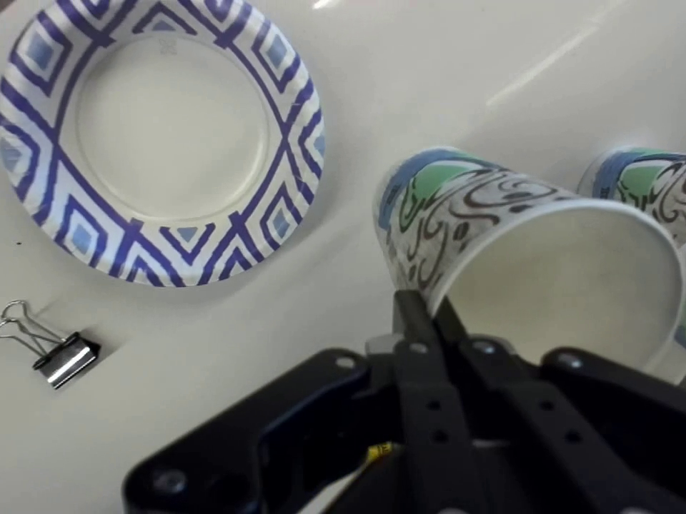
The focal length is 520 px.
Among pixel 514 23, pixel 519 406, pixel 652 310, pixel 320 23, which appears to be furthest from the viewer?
pixel 514 23

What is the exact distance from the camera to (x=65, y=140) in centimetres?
25.8

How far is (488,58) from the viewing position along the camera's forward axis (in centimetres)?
30.8

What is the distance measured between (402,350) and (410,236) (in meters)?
0.071

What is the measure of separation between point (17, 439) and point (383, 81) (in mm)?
320

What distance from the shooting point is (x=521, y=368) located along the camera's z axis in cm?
12.1

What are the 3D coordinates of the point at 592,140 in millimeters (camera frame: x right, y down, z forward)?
(163, -76, 350)

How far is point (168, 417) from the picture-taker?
1.163ft

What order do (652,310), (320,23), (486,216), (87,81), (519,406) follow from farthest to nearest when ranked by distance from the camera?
(320,23) > (87,81) > (652,310) > (486,216) > (519,406)

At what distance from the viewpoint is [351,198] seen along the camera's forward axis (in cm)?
32.3

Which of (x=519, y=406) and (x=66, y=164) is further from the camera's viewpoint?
(x=66, y=164)

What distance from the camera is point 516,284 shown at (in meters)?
0.221

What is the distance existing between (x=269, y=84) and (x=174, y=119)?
0.180 feet

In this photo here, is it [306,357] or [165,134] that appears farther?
[306,357]

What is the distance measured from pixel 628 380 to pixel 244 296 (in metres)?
0.250

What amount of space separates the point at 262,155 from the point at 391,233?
0.378 feet

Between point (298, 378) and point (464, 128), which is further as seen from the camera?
point (464, 128)

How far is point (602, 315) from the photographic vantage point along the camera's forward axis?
0.195 metres

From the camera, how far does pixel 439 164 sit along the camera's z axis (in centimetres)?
21.4

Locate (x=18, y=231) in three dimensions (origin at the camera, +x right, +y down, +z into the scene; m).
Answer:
(-0.176, -0.014, 0.279)

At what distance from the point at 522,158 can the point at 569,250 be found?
0.154 meters

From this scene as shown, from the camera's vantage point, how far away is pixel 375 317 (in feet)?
1.195

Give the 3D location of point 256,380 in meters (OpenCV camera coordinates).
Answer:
(-0.060, 0.085, 0.360)
